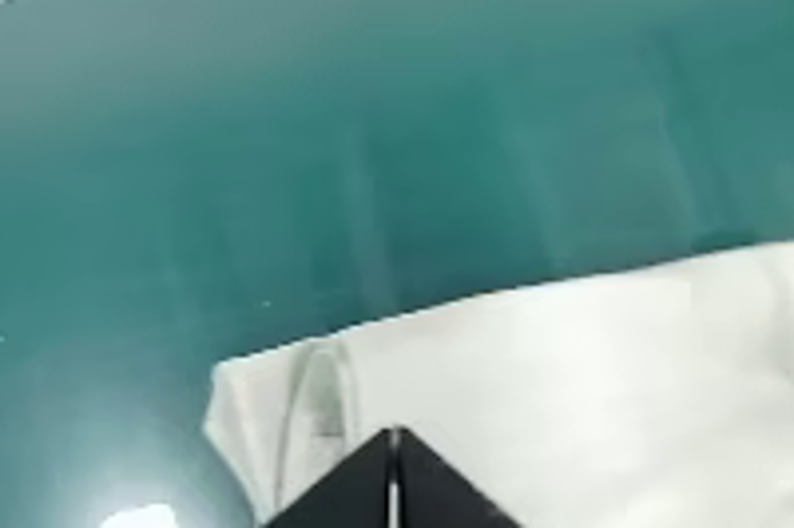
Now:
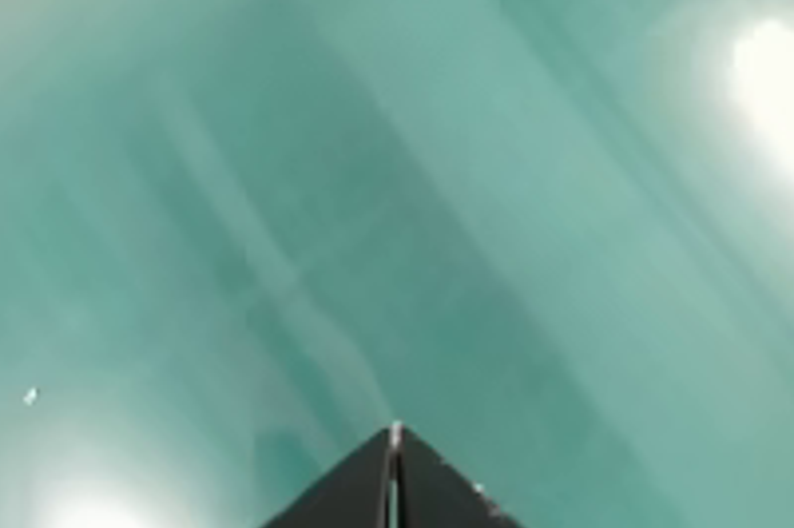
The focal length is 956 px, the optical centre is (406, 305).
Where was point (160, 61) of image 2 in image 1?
[568, 141]
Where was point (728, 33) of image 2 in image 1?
out of view
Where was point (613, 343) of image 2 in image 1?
out of view
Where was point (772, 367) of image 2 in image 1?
out of view
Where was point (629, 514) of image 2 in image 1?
out of view
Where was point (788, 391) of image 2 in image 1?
out of view
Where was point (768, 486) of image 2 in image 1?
out of view
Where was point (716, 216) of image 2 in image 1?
out of view
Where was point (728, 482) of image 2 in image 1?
out of view
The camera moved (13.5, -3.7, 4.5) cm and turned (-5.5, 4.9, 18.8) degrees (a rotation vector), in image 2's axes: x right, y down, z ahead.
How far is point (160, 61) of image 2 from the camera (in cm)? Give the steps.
Match in image 1: (568, 141)
Lens distortion: small
With the camera's turn undone = (568, 141) rotated by (5.5, -4.9, -18.8) degrees = (412, 17)
Shift in x = 412 − 160 = 252 px
Pixels from centre = 412 − 406 = 6 px
Depth = (focal length × move right − pixels from centre × move ahead) ÷ shift = (956 × 13.5 − 6 × 4.5) ÷ 252 = (12906 − 27) ÷ 252 = 12879 ÷ 252 = 51.1 cm
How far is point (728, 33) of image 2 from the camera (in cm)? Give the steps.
Match in image 1: out of view, so can't triangulate
Depth by eye ≈ 54.9 cm
